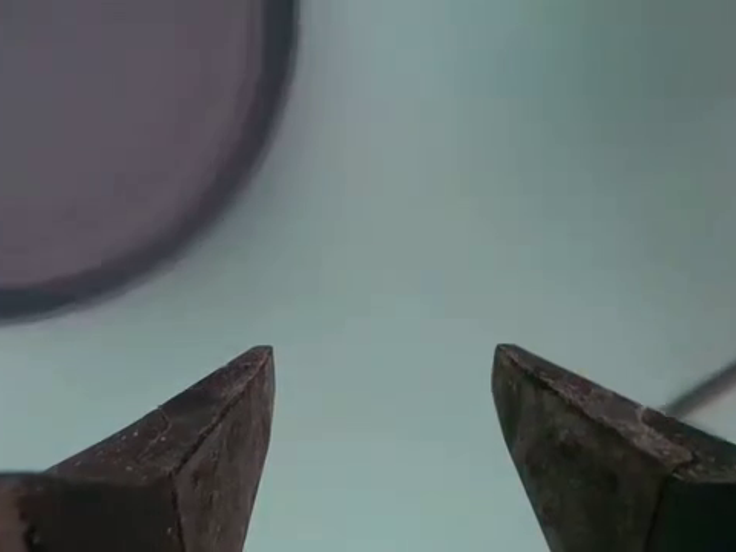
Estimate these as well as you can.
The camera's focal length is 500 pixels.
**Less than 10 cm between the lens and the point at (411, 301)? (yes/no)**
No

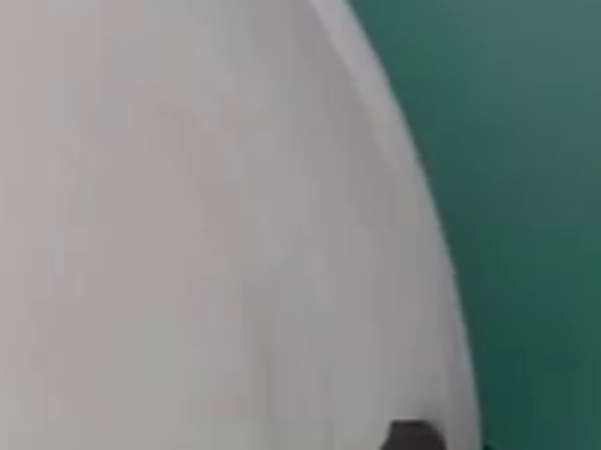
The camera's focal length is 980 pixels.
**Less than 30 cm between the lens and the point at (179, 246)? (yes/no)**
Yes

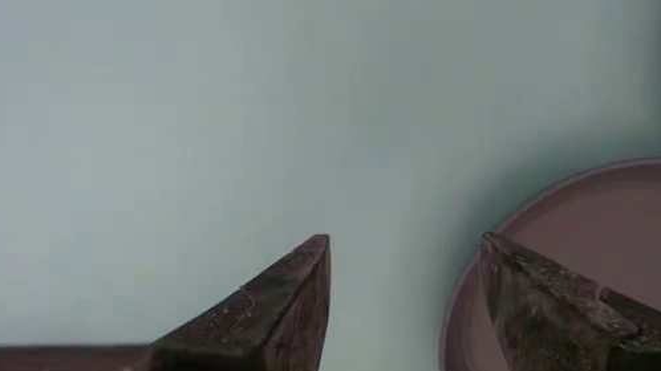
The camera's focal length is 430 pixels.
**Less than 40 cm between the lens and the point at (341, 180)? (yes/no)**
Yes

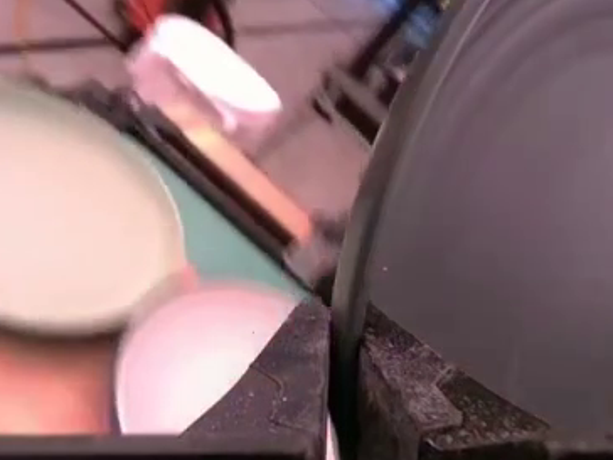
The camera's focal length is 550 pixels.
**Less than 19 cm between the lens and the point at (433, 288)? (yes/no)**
Yes

